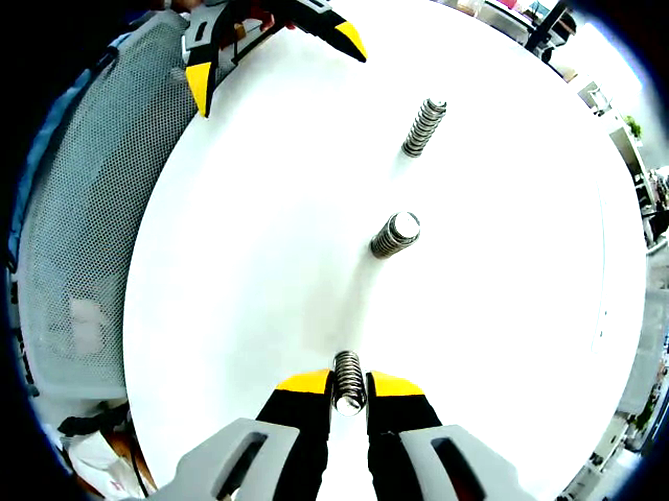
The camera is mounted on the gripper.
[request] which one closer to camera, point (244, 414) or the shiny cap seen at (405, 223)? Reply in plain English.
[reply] The shiny cap seen at (405, 223).
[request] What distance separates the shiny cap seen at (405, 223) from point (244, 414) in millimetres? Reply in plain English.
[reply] I'd say 183 mm.
